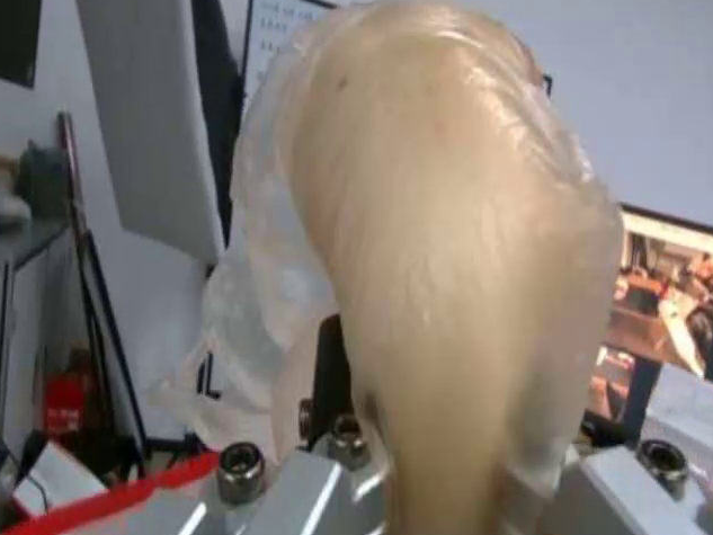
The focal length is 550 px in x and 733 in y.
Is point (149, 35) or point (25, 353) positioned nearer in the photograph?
point (149, 35)

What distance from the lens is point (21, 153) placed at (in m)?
2.410

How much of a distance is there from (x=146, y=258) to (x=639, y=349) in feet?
7.827

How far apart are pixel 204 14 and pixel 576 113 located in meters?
2.339

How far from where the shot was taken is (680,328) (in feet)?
3.708

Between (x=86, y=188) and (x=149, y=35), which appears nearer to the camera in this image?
(x=149, y=35)

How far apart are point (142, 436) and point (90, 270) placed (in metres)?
0.648

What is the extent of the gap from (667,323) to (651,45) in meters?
2.638

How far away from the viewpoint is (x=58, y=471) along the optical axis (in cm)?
166.8

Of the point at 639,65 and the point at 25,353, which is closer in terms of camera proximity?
the point at 25,353

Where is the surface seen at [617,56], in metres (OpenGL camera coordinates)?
(1.537, 0.926, -3.251)

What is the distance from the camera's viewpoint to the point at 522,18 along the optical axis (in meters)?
3.068

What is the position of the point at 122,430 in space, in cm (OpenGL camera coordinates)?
(-115.7, -60.7, -271.5)

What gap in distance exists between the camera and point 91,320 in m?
2.537

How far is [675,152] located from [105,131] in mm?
3214

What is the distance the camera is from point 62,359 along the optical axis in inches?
105.59

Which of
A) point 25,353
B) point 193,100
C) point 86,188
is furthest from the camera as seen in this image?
point 86,188

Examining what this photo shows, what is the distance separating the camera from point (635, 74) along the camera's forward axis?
129.31 inches

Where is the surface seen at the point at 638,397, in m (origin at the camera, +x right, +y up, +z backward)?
(0.588, -0.202, -1.126)

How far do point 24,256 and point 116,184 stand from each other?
336 mm

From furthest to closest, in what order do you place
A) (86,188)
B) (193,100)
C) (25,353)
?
(86,188) > (25,353) > (193,100)

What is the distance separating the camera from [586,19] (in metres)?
3.187

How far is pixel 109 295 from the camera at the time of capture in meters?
2.822
